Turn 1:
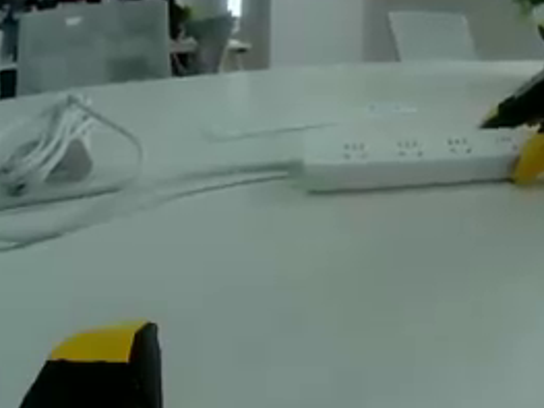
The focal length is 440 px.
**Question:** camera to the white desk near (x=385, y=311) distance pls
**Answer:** 19.6 cm

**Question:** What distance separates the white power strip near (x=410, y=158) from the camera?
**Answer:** 32.0 cm

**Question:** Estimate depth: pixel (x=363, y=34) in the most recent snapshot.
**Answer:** 286.4 cm

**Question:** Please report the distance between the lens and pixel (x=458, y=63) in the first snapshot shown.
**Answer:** 104.0 cm

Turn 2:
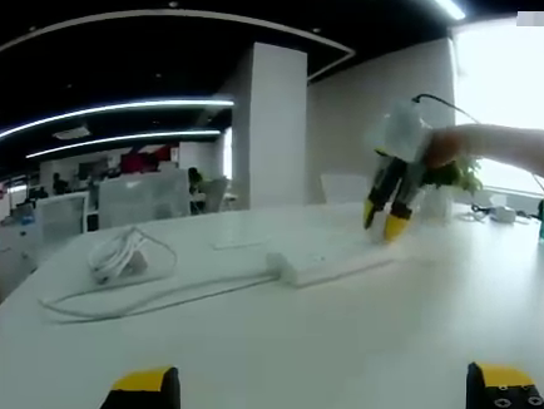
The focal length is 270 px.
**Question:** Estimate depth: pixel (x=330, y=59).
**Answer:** 298.9 cm

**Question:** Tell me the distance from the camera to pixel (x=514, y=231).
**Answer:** 62.1 cm

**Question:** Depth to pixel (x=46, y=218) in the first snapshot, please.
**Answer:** 27.4 cm

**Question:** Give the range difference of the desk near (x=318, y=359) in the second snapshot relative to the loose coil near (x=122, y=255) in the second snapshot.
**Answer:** -18.8 cm

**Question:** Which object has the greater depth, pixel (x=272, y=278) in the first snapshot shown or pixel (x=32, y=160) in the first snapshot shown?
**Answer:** pixel (x=32, y=160) in the first snapshot shown

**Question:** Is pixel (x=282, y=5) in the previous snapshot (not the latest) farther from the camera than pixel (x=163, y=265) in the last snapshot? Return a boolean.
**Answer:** true

